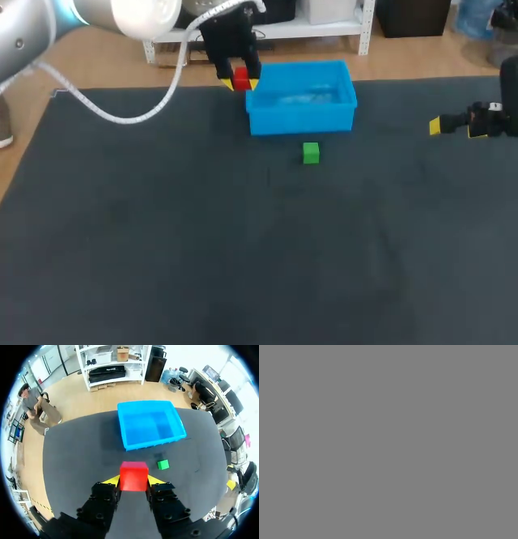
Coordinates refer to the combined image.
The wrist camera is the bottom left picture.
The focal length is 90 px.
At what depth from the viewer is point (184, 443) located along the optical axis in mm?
337

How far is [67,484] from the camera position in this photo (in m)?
0.234

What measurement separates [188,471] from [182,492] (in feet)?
0.314

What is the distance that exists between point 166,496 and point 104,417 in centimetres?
35.7

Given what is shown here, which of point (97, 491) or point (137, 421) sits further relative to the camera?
point (137, 421)

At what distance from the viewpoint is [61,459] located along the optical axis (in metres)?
0.260

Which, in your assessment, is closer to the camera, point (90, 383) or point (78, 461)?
point (78, 461)

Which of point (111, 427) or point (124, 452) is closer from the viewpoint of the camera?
point (124, 452)

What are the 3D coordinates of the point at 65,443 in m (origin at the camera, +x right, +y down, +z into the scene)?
(-0.292, 0.000, 0.283)

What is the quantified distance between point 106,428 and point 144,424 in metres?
0.149

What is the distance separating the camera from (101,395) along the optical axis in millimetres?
1301

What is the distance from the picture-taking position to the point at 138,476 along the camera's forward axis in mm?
94

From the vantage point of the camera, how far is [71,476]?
24.8 cm

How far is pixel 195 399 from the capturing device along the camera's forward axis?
1628 millimetres

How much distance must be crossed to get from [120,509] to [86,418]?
0.401 m

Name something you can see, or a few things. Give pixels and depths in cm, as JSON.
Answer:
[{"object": "green cube", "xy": [163, 464], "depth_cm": 27.2}, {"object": "red cube", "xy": [133, 475], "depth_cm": 9.3}, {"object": "blue plastic box", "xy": [150, 441], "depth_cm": 24.4}]

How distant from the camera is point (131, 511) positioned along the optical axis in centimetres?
23.7

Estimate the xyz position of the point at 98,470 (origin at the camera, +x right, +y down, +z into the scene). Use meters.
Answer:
(-0.122, 0.093, 0.274)
